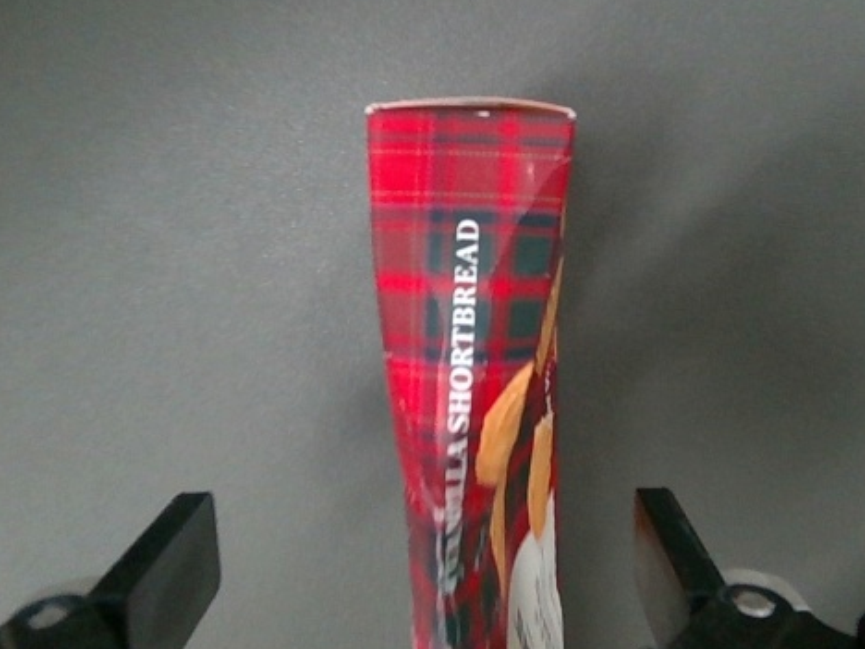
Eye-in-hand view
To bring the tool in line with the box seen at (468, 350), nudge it right.
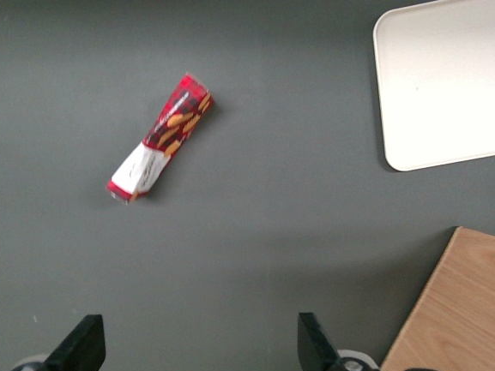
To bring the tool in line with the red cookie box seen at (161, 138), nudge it left.
